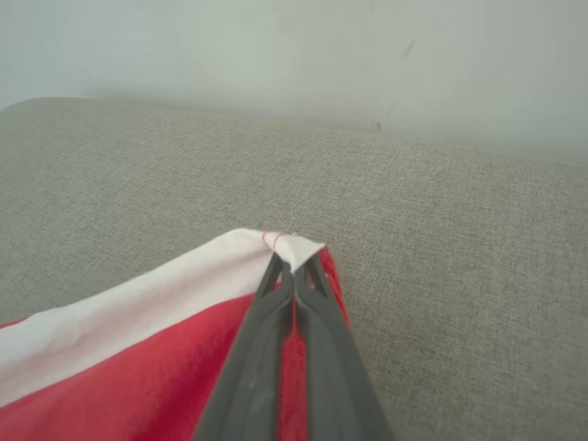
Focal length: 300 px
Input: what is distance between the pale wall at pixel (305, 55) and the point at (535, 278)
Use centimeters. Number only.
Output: 29.9
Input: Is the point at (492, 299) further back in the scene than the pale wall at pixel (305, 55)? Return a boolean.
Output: False
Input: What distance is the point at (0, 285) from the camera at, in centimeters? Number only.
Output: 19.4
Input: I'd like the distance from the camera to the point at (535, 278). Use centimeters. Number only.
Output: 11.3
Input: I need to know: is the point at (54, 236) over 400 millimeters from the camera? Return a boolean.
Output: False
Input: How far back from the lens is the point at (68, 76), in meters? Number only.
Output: 0.517
